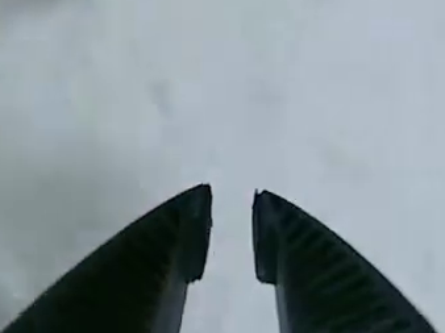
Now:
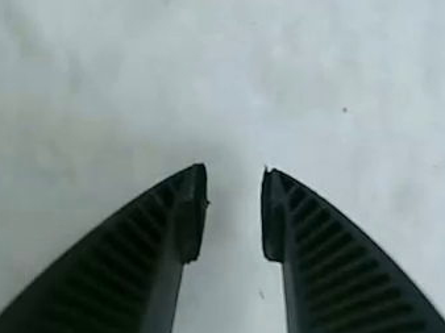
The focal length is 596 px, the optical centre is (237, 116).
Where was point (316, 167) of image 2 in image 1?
[350, 205]
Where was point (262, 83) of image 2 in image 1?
[311, 142]
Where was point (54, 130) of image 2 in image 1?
[163, 161]
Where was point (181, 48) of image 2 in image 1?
[255, 113]
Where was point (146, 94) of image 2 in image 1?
[229, 141]
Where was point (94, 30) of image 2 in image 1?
[196, 96]
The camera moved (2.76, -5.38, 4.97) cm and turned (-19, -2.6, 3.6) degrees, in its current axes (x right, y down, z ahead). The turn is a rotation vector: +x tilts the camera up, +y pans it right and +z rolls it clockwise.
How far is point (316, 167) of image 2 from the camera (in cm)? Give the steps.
Match in image 1: (350, 205)
Lens distortion: small
Without the rotation = (350, 205) rotated by (19, 2.6, -3.6) degrees = (379, -3)
Disparity in y = -3 - 167 = -170 px
Pixels from centre = -3 - 116 = -119 px
Depth = (focal length * move down - pixels from centre * move ahead) / disparity = (596 * (-5.38) - (-119) * 4.97) / (-170) = (-3206.48 - (-591.43)) / (-170) = -2615.05 / (-170) = 15.4 cm
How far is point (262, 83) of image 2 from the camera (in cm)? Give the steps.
Match in image 1: (311, 142)
Lens distortion: small
Without the rotation = (311, 142) rotated by (19, 2.6, -3.6) degrees = (338, -67)
Disparity in y = -67 - 83 = -150 px
Pixels from centre = -67 - 116 = -183 px
Depth = (focal length * move down - pixels from centre * move ahead) / disparity = (596 * (-5.38) - (-183) * 4.97) / (-150) = (-3206.48 - (-909.51)) / (-150) = -2296.97 / (-150) = 15.3 cm
